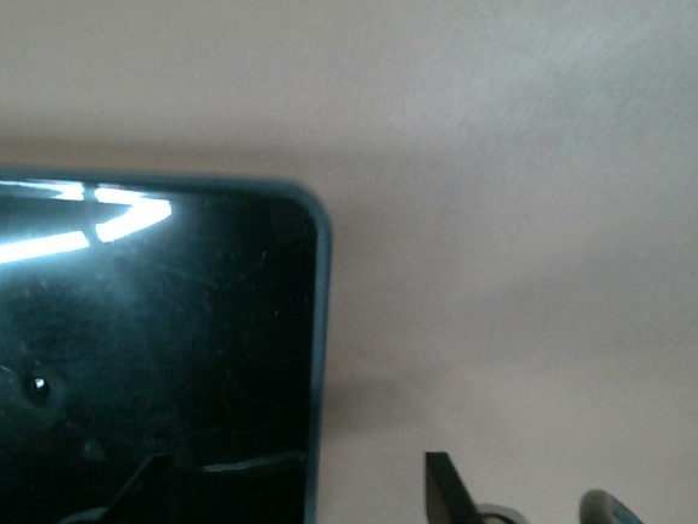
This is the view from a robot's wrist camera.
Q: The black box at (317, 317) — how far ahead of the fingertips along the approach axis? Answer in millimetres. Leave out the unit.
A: 62
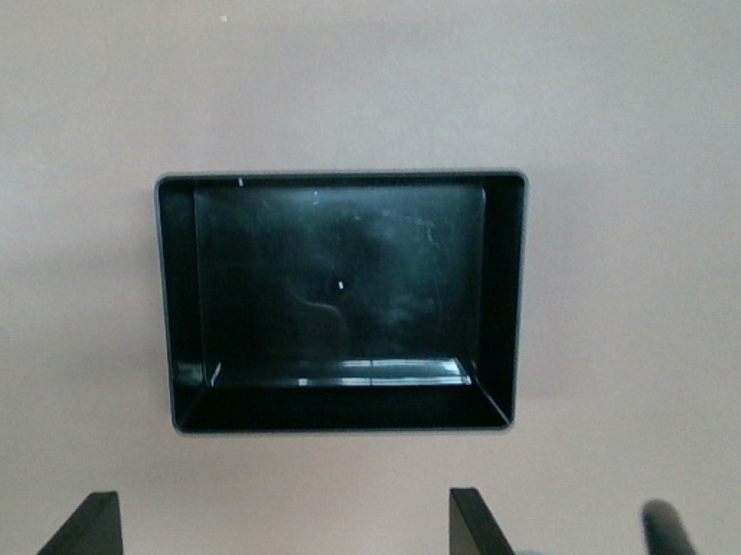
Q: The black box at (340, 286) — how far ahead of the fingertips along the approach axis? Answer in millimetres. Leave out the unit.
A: 442
